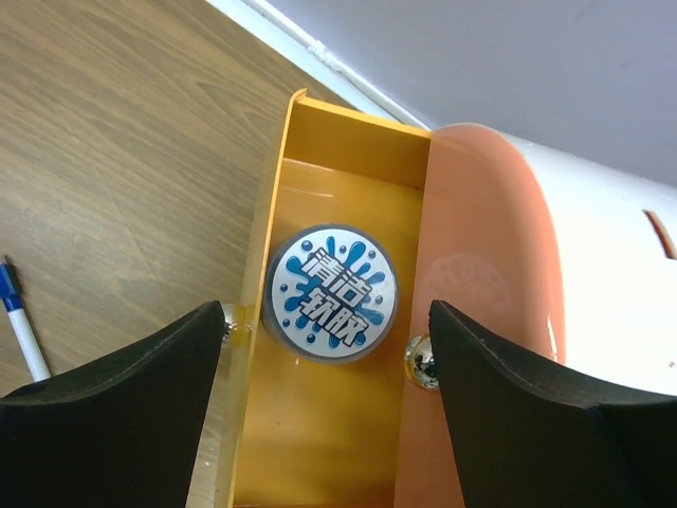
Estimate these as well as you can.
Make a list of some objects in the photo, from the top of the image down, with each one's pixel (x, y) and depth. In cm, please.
1. orange plastic box: [450, 207]; 17.4 cm
2. white blue marker: [10, 289]; 28.6 cm
3. round blue white tin: [330, 295]; 18.9 cm

